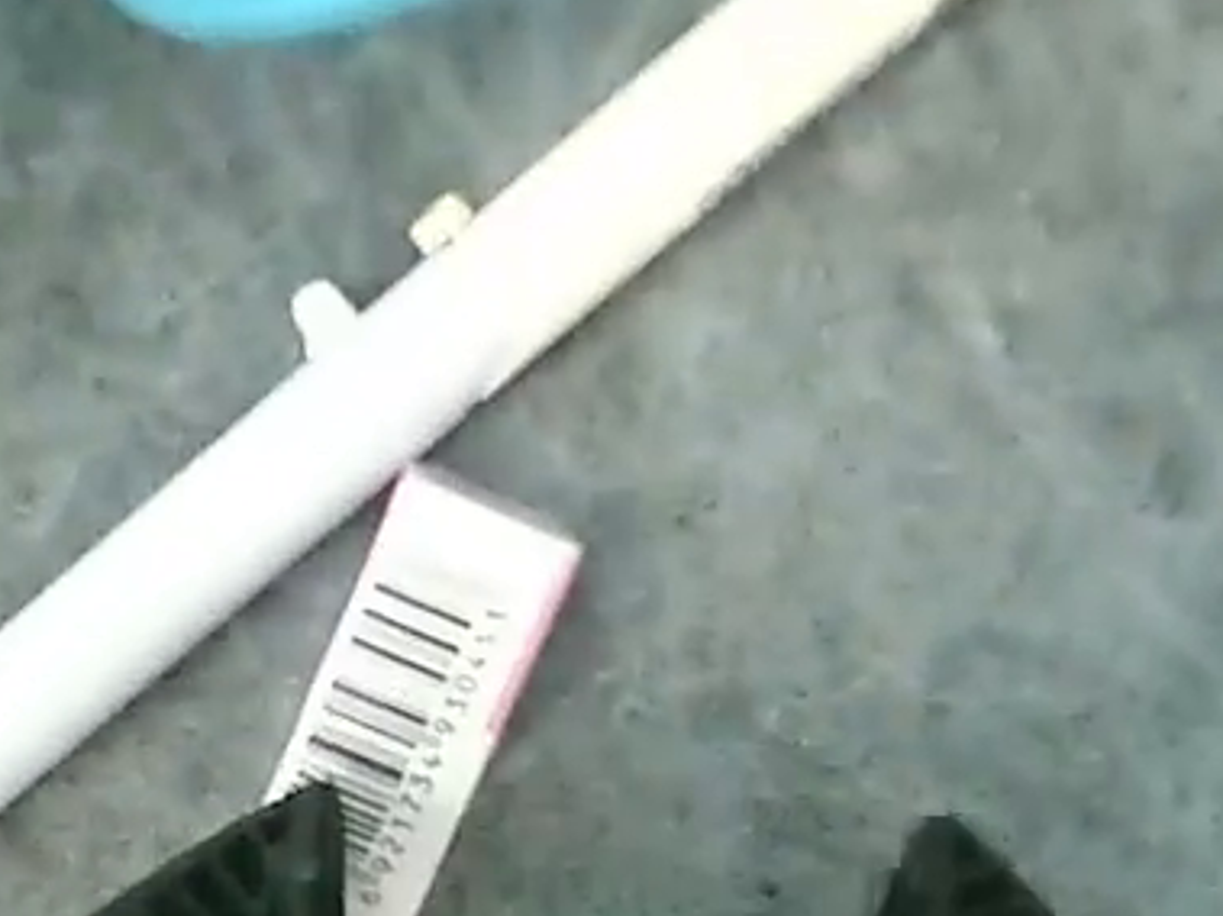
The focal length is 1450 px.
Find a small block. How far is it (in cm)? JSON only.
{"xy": [408, 711], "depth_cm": 11.9}
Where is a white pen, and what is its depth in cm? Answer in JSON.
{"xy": [469, 353], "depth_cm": 11.8}
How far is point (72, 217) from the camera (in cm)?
12.6
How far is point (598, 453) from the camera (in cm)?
12.9
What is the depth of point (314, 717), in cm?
12.0
